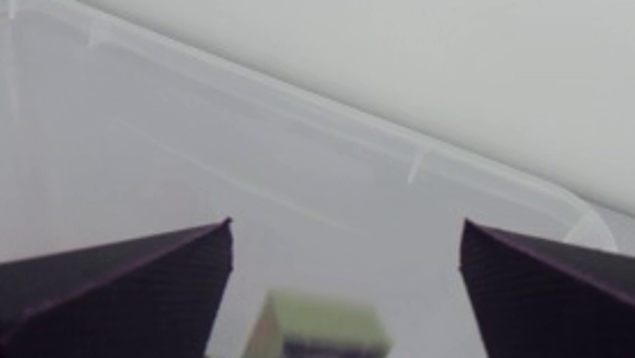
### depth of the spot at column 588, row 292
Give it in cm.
6.4

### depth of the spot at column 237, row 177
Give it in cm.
19.8

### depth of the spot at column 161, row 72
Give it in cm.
19.2

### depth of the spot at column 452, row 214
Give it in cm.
17.1

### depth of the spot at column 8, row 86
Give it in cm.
22.3

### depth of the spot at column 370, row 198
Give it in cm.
18.0

